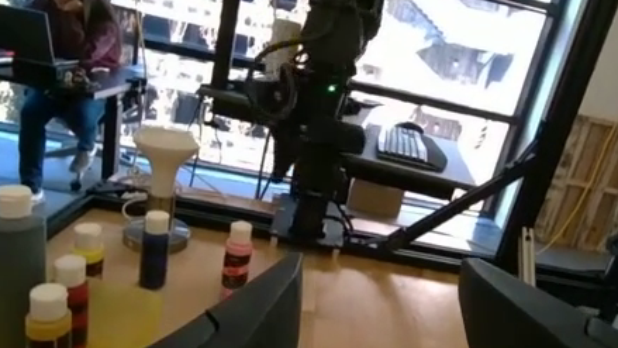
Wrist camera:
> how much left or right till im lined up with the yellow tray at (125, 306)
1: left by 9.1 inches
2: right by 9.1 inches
1
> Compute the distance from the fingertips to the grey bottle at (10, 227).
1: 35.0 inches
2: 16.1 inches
2
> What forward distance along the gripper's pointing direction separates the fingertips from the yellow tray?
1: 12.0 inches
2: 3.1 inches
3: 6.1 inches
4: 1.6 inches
1
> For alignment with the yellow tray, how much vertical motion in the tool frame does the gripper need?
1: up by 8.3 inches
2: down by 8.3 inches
2
